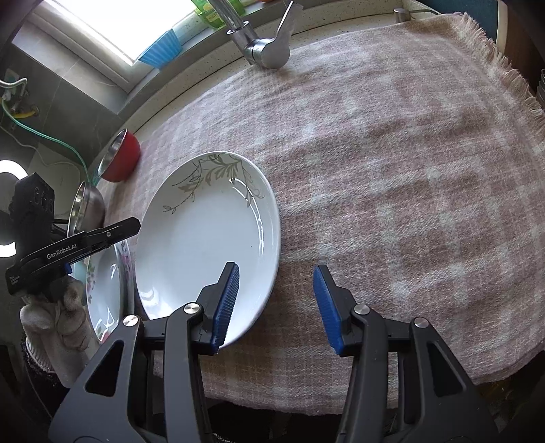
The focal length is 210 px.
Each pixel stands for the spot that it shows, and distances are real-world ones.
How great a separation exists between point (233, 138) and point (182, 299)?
18.2 cm

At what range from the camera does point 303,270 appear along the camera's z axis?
6.05 inches

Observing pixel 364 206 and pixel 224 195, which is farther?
pixel 224 195

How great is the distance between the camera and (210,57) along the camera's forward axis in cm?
34.8

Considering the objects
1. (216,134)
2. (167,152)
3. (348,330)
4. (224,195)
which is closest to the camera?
(348,330)

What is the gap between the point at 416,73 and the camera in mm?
149

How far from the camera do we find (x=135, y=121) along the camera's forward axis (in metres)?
0.46

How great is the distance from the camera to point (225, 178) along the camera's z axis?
19.9 cm

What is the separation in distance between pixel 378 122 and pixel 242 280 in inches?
7.11

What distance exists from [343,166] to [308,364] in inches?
6.29

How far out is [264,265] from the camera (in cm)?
15.0

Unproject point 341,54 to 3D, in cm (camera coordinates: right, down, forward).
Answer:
(8.8, -20.9, 20.2)

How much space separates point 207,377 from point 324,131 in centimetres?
26.5

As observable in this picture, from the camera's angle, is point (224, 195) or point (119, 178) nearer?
point (224, 195)

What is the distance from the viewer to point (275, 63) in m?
0.22

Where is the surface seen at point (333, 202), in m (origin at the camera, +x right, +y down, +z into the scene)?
(0.046, -0.010, 0.158)

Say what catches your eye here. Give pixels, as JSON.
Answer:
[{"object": "steel bowl", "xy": [87, 211]}]

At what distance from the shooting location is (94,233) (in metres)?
0.14
